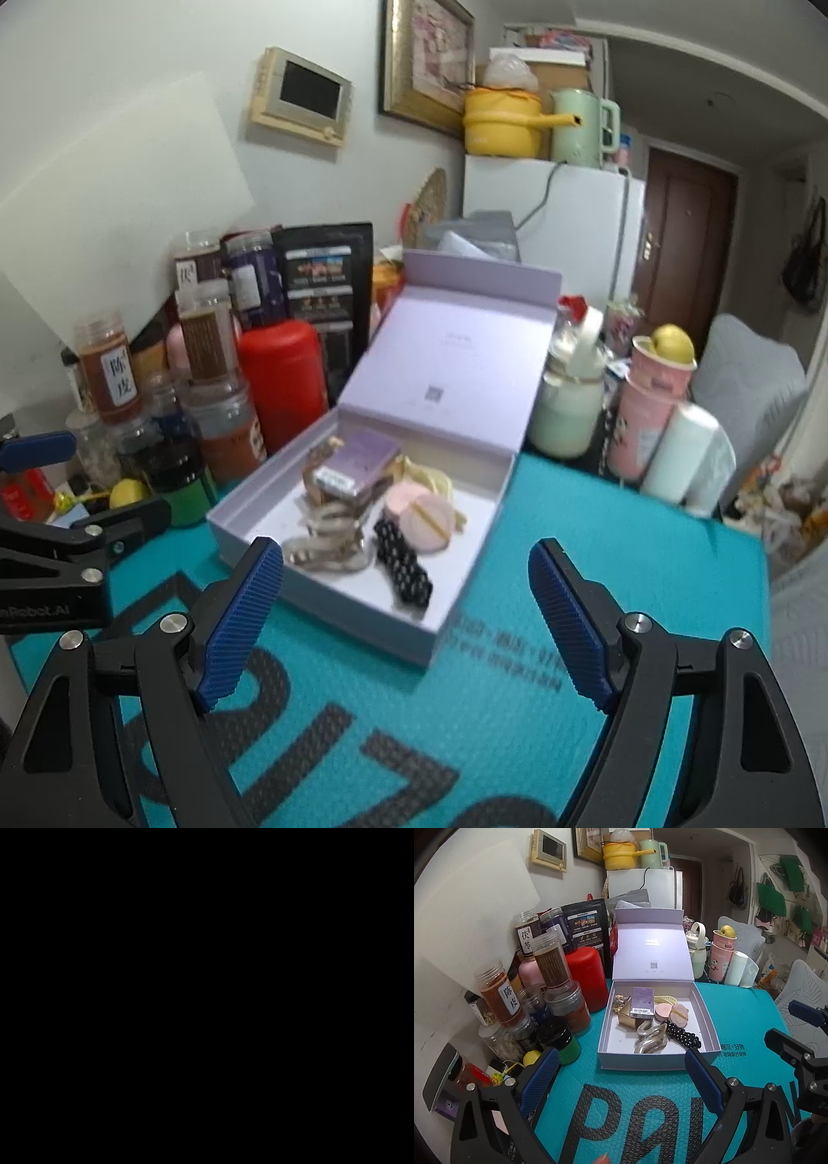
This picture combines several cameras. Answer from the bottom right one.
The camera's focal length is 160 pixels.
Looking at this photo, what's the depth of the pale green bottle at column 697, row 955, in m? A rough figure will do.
Approx. 0.44 m
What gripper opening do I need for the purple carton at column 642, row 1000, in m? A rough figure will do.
Approx. 0.05 m
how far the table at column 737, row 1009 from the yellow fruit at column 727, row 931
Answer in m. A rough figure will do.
Approx. 0.24 m
